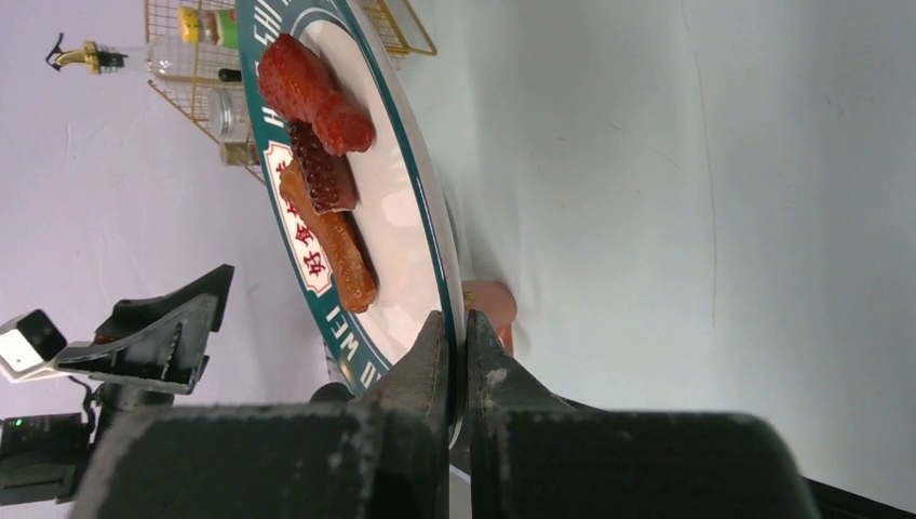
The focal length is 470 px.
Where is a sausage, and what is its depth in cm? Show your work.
Location: (328, 226)
Endpoints: (290, 163), (369, 306)
Size in pixels = √((369 - 290)² + (306 - 163)²) = 163 px
True size ≈ 7.5 cm
Distance from the camera = focal length × true size / size in pixels = 470 × 7.5 / 163 = 21.6 cm
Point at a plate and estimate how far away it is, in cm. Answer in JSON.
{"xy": [399, 215], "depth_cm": 16.9}
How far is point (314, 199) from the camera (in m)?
0.191
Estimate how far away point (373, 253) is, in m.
0.199
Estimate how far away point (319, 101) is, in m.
0.159
